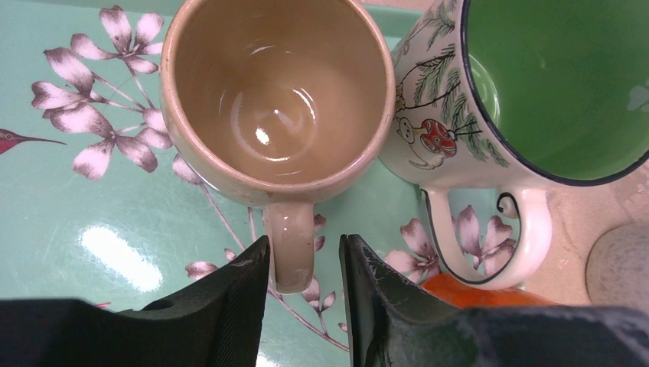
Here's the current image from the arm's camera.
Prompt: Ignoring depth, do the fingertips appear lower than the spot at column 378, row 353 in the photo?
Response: No.

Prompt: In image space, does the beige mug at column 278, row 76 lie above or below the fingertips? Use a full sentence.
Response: In the picture, the beige mug at column 278, row 76 is above the fingertips.

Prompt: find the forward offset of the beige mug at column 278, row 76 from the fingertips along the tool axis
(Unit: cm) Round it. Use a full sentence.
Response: For the fingertips to be even with the beige mug at column 278, row 76, the arm must advance 7 cm.

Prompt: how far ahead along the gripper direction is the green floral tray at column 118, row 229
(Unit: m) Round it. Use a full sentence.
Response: To be level with the green floral tray at column 118, row 229, the gripper must still advance 0.03 m.

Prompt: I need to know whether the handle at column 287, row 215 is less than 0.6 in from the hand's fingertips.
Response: No.

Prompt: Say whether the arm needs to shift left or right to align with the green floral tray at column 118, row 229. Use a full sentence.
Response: To bring the tool in line with the green floral tray at column 118, row 229, nudge it left.

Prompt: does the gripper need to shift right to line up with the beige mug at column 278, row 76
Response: No.

